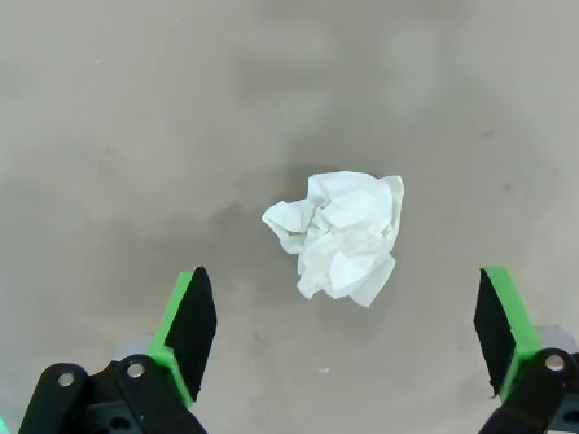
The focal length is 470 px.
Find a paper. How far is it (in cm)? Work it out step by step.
Pixel: (342, 228)
Endpoints: (322, 289), (337, 172)
Size in pixels = sqrt((337 - 322)**2 + (289 - 172)**2) = 118 px
True size ~ 4.0 cm
Depth = focal length * true size / size in pixels = 470 * 4.0 / 118 = 15.9 cm
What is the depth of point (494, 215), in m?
0.189
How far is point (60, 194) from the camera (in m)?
0.180
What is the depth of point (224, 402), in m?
0.203
